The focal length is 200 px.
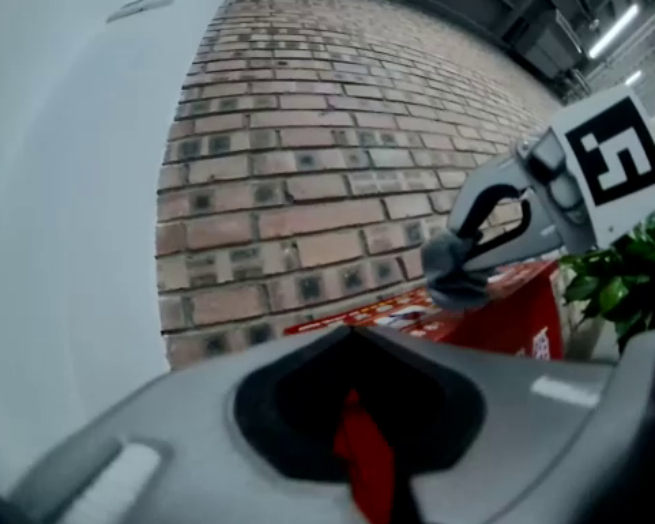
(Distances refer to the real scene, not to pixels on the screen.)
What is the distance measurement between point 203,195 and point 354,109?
0.398 m

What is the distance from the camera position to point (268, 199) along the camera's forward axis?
0.343 metres

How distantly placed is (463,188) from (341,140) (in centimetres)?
32.0

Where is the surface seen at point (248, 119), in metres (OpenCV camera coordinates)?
(-0.175, -0.297, 0.358)

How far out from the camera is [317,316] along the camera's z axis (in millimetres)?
332

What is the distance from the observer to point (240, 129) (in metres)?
0.351

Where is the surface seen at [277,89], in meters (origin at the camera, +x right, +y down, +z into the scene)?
(-0.131, -0.410, 0.384)

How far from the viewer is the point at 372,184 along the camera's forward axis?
389mm

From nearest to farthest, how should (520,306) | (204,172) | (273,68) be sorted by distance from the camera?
1. (520,306)
2. (204,172)
3. (273,68)

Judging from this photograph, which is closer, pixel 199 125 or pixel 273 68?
pixel 199 125

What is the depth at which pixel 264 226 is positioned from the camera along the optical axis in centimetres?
33.6

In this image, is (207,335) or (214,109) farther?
(214,109)

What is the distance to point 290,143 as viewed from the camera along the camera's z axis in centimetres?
36.7

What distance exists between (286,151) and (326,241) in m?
0.197

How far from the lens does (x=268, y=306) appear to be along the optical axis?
32.0 cm

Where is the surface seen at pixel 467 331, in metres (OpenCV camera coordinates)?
(0.113, 0.061, 0.147)

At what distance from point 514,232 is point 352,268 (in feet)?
0.817

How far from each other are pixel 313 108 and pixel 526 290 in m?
0.516

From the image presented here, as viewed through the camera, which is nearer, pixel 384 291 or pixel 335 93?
pixel 384 291

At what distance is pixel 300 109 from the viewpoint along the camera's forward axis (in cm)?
38.6

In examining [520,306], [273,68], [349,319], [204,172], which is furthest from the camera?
[273,68]

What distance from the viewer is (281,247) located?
33.6cm

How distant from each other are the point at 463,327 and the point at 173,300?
1.241ft
